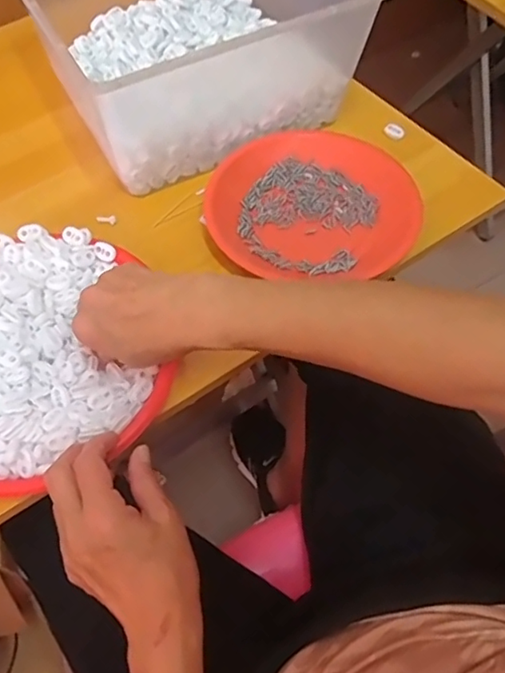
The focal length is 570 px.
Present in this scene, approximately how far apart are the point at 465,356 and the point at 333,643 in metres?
0.212

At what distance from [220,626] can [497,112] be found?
1.185 metres

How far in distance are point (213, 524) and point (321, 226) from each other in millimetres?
553

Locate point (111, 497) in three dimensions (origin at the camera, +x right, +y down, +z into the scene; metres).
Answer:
(-0.090, 0.103, 0.355)

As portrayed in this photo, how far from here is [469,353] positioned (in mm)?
329

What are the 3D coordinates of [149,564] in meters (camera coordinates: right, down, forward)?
(-0.063, 0.139, 0.341)

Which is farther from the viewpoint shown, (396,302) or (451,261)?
(451,261)

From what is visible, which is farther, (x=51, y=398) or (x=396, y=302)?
(x=51, y=398)

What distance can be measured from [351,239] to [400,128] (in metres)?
0.169

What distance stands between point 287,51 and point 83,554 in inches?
18.60

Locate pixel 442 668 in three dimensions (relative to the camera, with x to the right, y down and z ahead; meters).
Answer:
(0.112, 0.198, 0.345)

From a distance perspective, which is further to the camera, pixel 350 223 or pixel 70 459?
pixel 350 223

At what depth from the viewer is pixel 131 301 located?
15.30 inches

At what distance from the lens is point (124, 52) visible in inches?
24.97

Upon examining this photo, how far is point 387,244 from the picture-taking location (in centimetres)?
53.9

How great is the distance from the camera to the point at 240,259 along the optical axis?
514mm

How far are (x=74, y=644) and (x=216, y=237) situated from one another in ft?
1.250

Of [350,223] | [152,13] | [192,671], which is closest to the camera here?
[192,671]

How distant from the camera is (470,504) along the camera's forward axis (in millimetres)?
514

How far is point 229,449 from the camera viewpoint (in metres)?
0.937

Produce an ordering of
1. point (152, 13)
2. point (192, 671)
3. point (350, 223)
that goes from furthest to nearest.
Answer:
point (152, 13) → point (350, 223) → point (192, 671)

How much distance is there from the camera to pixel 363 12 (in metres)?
0.526

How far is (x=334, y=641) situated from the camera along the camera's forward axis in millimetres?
386
